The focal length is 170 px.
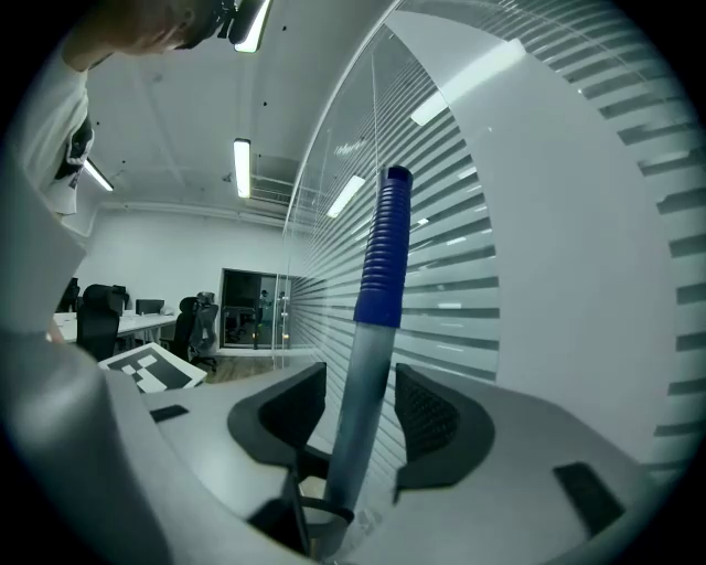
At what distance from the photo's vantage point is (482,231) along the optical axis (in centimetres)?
13.9

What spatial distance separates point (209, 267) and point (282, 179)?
2.738 meters

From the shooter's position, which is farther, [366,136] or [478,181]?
[366,136]

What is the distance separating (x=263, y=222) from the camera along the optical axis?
144.65 inches

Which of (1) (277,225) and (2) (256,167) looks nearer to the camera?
(2) (256,167)

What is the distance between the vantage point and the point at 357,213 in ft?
1.318

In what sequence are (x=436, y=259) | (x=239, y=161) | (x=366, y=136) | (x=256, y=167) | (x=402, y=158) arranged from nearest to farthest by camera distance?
(x=436, y=259)
(x=402, y=158)
(x=366, y=136)
(x=239, y=161)
(x=256, y=167)

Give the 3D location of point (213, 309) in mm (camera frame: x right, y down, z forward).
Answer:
(-2529, 493, 2396)

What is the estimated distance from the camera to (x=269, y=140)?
2.307 m

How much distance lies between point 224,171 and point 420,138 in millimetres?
4451

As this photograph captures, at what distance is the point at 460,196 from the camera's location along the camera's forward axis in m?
0.160

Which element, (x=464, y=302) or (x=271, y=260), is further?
(x=271, y=260)

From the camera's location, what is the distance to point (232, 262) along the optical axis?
3.522m

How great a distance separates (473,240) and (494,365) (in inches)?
4.82

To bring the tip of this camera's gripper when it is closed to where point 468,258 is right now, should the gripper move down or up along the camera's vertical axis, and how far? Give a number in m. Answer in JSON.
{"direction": "up", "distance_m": 0.077}

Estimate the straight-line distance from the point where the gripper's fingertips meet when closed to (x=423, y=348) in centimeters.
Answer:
12.2

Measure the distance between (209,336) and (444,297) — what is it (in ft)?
11.703

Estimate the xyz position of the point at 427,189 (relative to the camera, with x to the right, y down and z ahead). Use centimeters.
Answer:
(9.7, -12.7, 20.2)

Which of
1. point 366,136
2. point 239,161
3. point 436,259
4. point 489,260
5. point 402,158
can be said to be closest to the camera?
point 489,260

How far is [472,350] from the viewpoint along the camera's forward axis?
136mm

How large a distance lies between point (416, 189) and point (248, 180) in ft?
10.200

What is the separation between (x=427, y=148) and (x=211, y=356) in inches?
167.72

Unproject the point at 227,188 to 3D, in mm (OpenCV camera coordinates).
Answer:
(-3159, -2297, 3170)

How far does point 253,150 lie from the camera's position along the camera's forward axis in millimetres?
2432

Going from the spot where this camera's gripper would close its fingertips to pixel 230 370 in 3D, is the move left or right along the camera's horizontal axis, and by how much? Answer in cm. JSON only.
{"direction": "left", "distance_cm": 231.4}

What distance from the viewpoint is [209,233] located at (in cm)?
318.4

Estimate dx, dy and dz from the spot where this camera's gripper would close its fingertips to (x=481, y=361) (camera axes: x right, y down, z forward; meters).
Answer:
(0.124, 0.022, 0.019)
